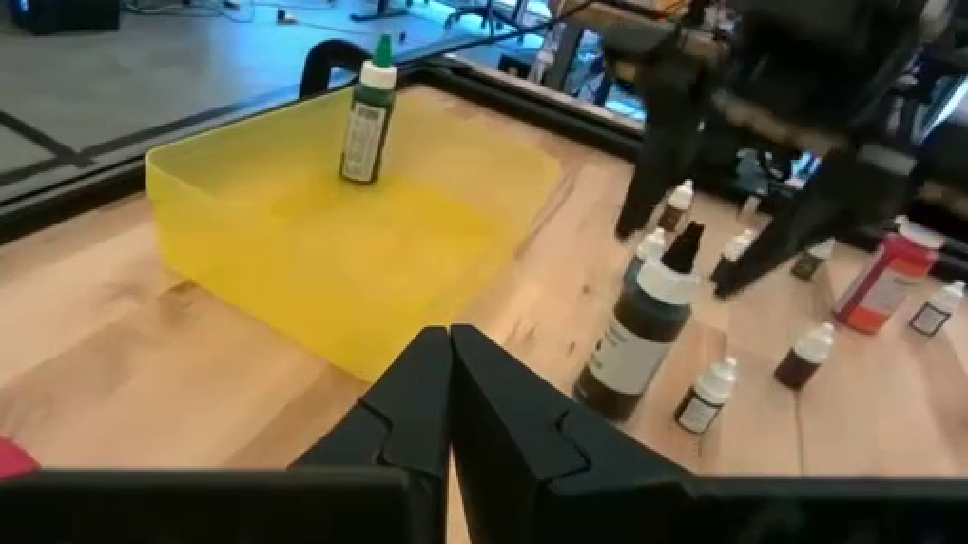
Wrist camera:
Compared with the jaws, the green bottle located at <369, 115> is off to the left.
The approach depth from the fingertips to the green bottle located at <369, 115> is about 15.6 inches.
